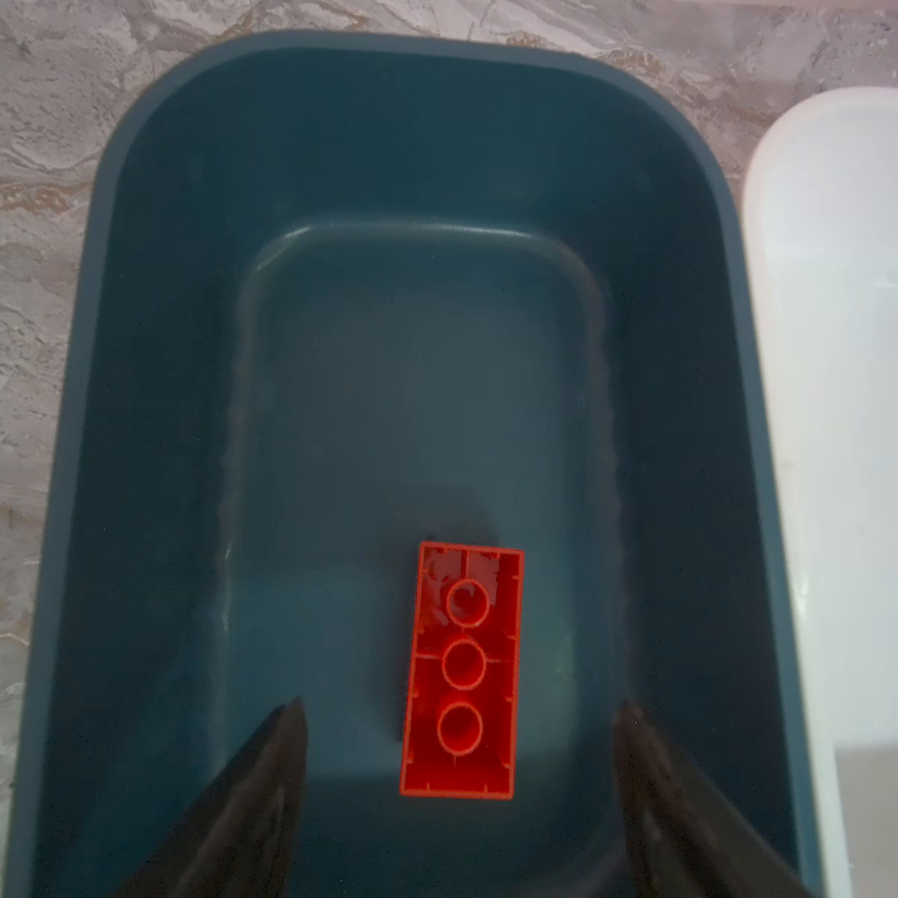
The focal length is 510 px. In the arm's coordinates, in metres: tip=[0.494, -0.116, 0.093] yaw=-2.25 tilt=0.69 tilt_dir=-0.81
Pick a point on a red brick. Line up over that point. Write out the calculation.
Red brick: pixel (463, 669)
Where the gripper would land: (435, 670)
Gap right in the image ~ 0.009 m
Gap up in the image ~ 0.001 m
Image right, in the arm's axes = (cos(yaw), sin(yaw)) = (cos(-2.25), sin(-2.25)) = (-0.628, -0.778)
Image up, in the arm's axes = (-sin(yaw), cos(yaw)) = (0.778, -0.628)
Move = gap right * image right + gap up * image up = 0.009 * (-0.628, -0.778) + 0.001 * (0.778, -0.628) = (-0.005, -0.008) m
Target = tip + move = (0.494, -0.116) + (-0.005, -0.008) = (0.489, -0.124) m
Length of the move = sqrt((-0.005)**2 + (-0.008)**2) = 0.009 m
Lined up to begin with (within 0.02 m)? 0.009 < 0.02, so yes
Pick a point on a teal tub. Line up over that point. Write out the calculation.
Teal tub: pixel (120, 311)
Where the gripper would land: (435, 670)
Gap right in the image ~ -0.079 m
Gap up in the image ~ 0.084 m
Image right, in the arm's axes = (cos(yaw), sin(yaw)) = (cos(-2.25), sin(-2.25)) = (-0.628, -0.778)
Image up, in the arm's axes = (-sin(yaw), cos(yaw)) = (0.778, -0.628)
Move = gap right * image right + gap up * image up = -0.079 * (-0.628, -0.778) + 0.084 * (0.778, -0.628) = (0.115, 0.009) m
Target = tip + move = (0.494, -0.116) + (0.115, 0.009) = (0.609, -0.107) m
Length of the move = sqrt(0.115**2 + 0.009**2) = 0.115 m
Lined up to begin with (within 0.02 m)? 0.115 >= 0.02, so no
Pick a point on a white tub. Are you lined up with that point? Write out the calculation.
White tub: pixel (781, 468)
Where the gripper would land: (435, 670)
Gap right in the image ~ 0.082 m
Gap up in the image ~ 0.050 m
Image right, in the arm's axes = (cos(yaw), sin(yaw)) = (cos(-2.25), sin(-2.25)) = (-0.628, -0.778)
Image up, in the arm's axes = (-sin(yaw), cos(yaw)) = (0.778, -0.628)
Move = gap right * image right + gap up * image up = 0.082 * (-0.628, -0.778) + 0.050 * (0.778, -0.628) = (-0.013, -0.095) m
Target = tip + move = (0.494, -0.116) + (-0.013, -0.095) = (0.481, -0.211) m
Length of the move = sqrt((-0.013)**2 + (-0.095)**2) = 0.096 m
Lined up (within 0.02 m)? 0.096 >= 0.02, so no
